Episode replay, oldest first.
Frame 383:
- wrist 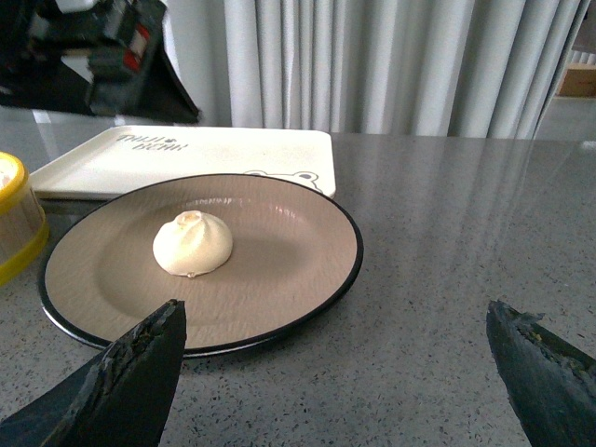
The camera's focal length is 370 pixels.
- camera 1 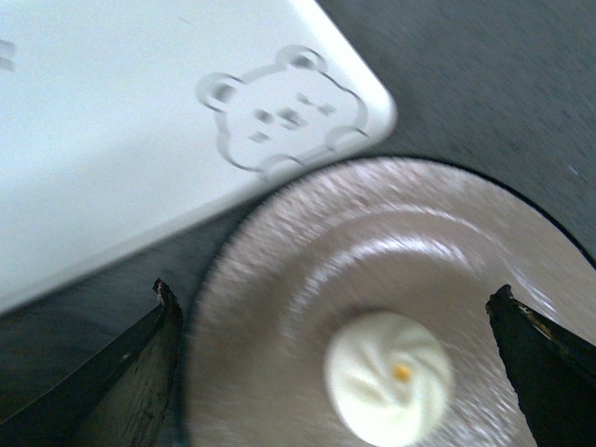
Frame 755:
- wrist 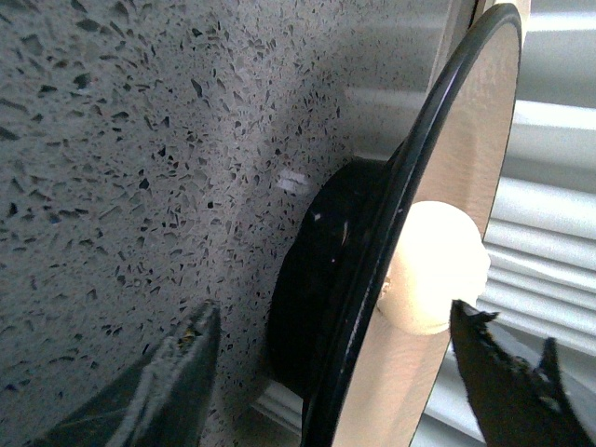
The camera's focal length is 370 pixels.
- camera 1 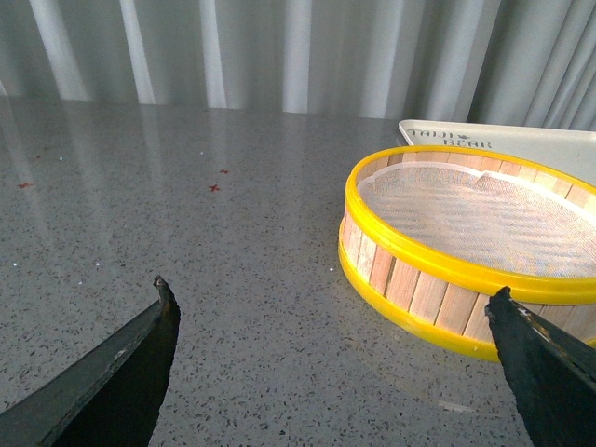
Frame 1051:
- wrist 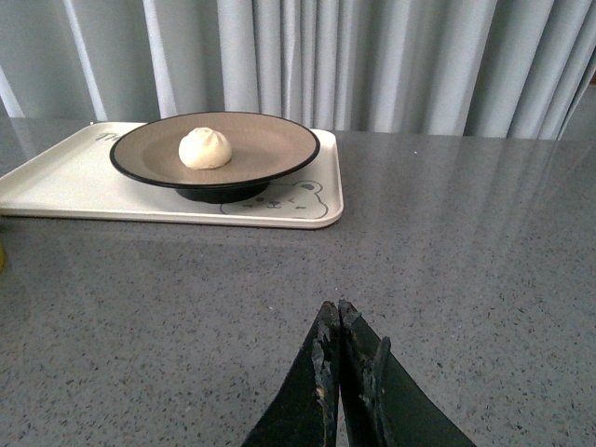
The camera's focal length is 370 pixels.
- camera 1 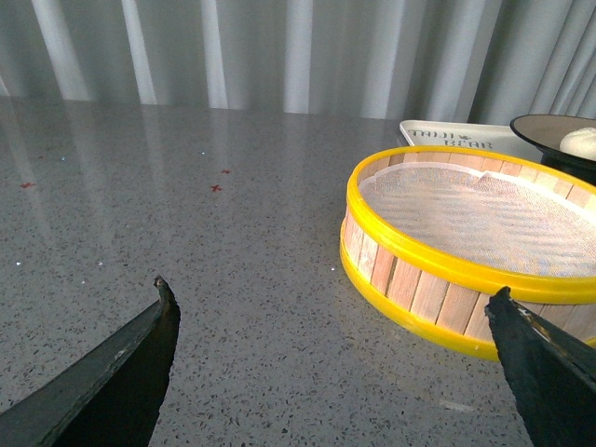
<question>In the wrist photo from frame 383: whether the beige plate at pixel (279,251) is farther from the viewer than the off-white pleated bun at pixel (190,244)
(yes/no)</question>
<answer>Yes.</answer>
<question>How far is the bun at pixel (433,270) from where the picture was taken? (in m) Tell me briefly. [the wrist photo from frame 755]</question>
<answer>Close to 0.139 m.</answer>
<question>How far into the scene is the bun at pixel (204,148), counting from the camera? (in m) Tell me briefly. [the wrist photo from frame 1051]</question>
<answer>The depth is 0.406 m.</answer>
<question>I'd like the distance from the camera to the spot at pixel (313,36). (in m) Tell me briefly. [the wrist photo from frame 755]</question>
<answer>Its depth is about 0.114 m.</answer>
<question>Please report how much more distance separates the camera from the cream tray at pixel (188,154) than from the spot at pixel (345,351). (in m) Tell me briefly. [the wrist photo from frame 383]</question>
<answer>The cream tray at pixel (188,154) sits 0.327 m further back.</answer>
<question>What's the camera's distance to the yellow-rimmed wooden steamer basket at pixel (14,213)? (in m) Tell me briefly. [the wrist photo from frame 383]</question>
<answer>Its depth is about 0.309 m.</answer>
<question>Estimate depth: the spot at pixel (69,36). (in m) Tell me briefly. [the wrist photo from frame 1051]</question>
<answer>It's 0.588 m away.</answer>
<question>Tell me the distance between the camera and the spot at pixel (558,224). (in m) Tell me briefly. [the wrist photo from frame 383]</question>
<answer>About 0.404 m from the camera.</answer>
